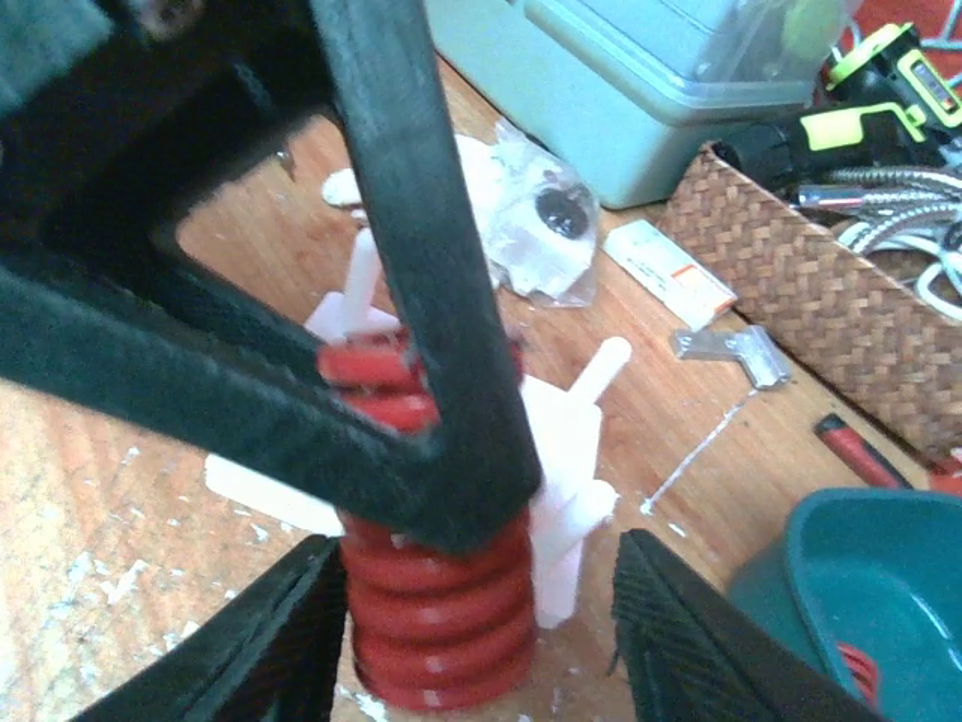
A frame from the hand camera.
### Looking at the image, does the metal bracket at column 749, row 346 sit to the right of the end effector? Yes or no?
Yes.

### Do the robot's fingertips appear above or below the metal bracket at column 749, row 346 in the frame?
Below.

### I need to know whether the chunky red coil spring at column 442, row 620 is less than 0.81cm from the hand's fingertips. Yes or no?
No.

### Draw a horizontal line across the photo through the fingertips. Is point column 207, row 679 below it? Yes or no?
Yes.

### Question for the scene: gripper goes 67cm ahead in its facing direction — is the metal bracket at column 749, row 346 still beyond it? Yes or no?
No.

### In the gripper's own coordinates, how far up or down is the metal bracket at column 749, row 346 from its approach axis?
Down: 10.4cm.

